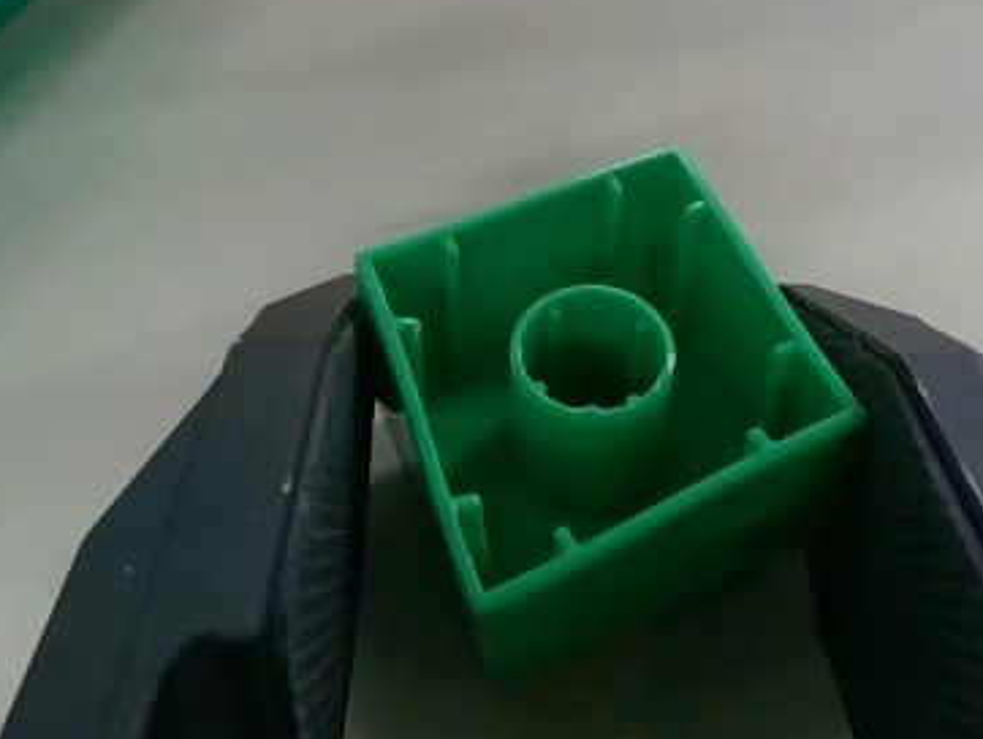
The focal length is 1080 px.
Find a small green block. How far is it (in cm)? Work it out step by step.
Location: (634, 427)
Endpoints: (551, 188), (693, 599)
Span in pixels = √((693 − 551)² + (599 − 188)²) = 435 px
Physical span ≈ 3.6 cm
Distance from the camera = focal length × physical span / span in pixels = 1080 × 3.6 / 435 = 8.9 cm
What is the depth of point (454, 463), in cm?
9.5
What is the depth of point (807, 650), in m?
0.087
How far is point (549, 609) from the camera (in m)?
0.078
